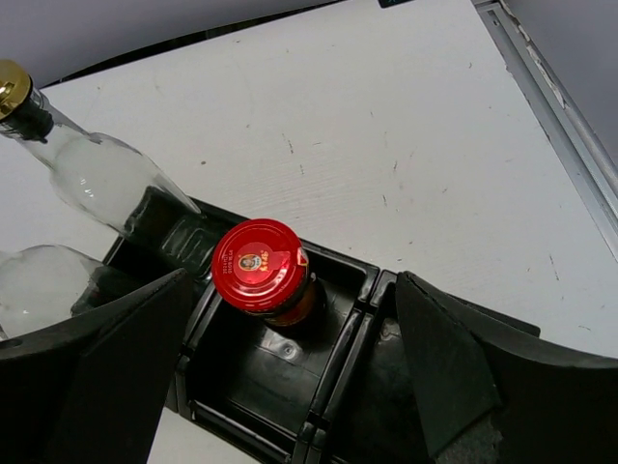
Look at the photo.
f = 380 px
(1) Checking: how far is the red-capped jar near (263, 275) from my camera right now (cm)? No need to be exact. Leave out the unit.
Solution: 25
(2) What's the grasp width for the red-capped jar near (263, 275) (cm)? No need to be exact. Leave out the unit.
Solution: 6
